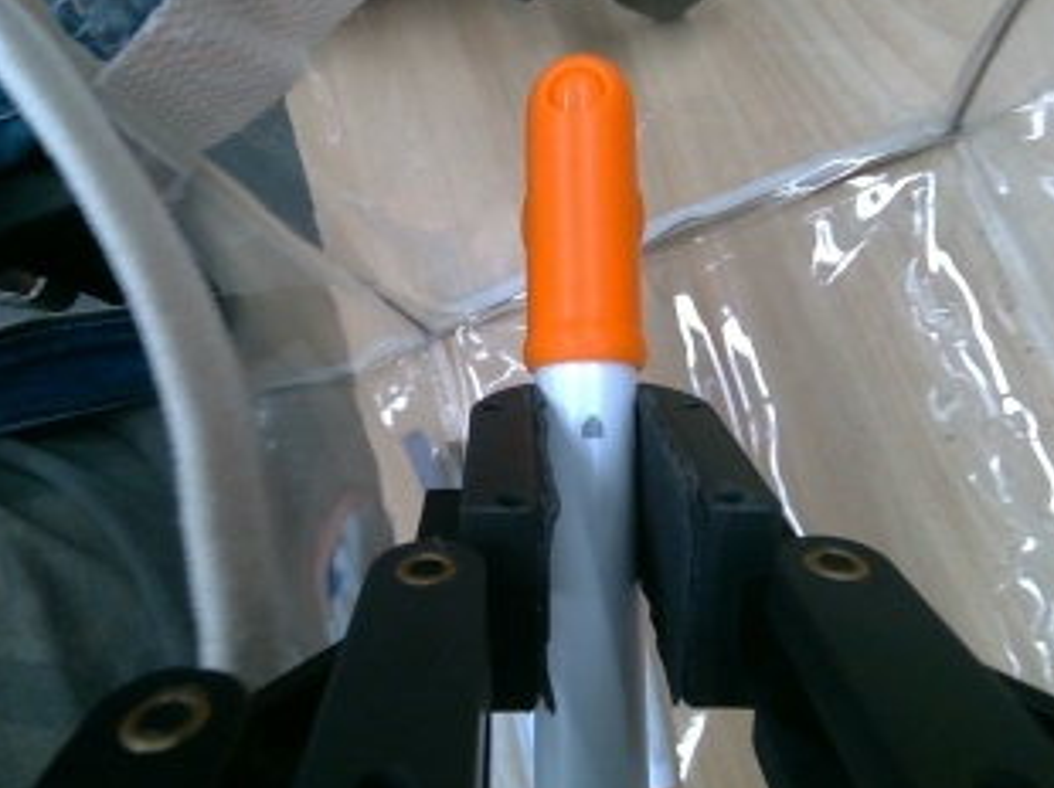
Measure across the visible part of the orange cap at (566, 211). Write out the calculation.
Real size ≈ 1.9 cm
Edge pixels: (525, 212), (640, 210)
Size in the image = √((640 − 525)² + (212 − 210)²) = 115 px
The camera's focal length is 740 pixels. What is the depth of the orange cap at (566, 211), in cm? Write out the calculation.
Depth = focal length × real size ÷ size in the image = 740 × 1.9 ÷ 115 = 12.2 cm
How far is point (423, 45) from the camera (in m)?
0.31
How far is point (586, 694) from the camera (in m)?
0.09
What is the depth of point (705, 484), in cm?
7.7
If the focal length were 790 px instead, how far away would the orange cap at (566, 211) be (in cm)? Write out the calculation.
Depth = focal length × real size ÷ size in the image = 790 × 1.9 ÷ 115 = 13.1 cm
